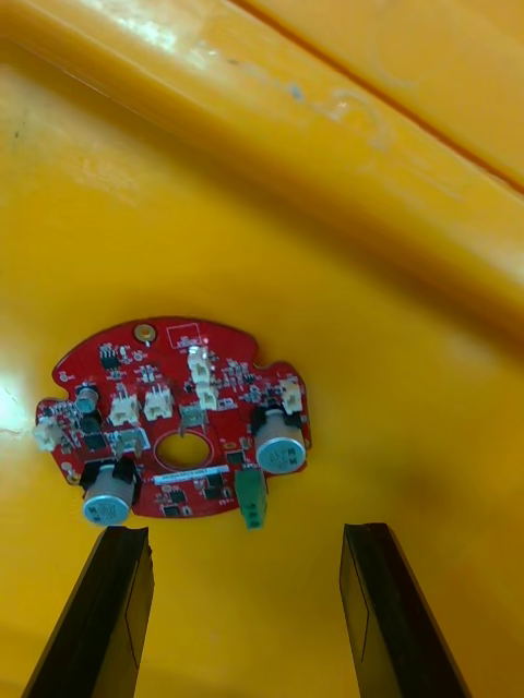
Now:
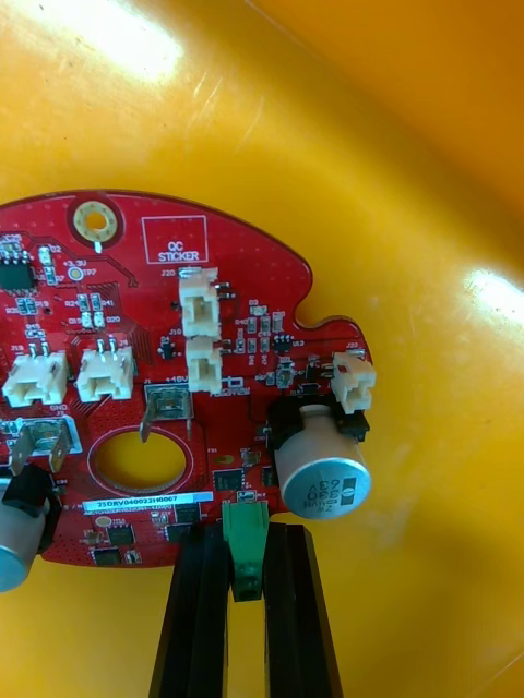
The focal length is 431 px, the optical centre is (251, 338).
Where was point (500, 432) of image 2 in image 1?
[413, 399]
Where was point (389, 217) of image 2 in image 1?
[324, 274]
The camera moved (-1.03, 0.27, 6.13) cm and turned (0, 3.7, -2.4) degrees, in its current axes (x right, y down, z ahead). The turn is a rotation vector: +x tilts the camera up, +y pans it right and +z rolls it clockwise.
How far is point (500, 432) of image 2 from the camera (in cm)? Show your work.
Match in image 1: (413, 399)
Lens distortion: small
Without the rotation = (413, 399) rotated by (0, -3.7, 2.4) degrees = (379, 404)
Disparity in x = 379 - 500 = -121 px
Pixels from centre = 379 - 251 = 128 px
Depth = (focal length * move right - pixels from centre * move ahead) / disparity = (431 * (-1.03) - 128 * 6.13) / (-121) = (-443.93 - 784.64) / (-121) = -1228.57 / (-121) = 10.2 cm
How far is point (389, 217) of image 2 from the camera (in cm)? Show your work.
Match in image 1: (324, 274)
Lens distortion: small
Without the rotation = (324, 274) rotated by (0, -3.7, 2.4) degrees = (298, 277)
Disparity in x = 298 - 389 = -91 px
Pixels from centre = 298 - 251 = 47 px
Depth = (focal length * move right - pixels from centre * move ahead) / disparity = (431 * (-1.03) - 47 * 6.13) / (-91) = (-443.93 - 288.11) / (-91) = -732.04 / (-91) = 8.0 cm
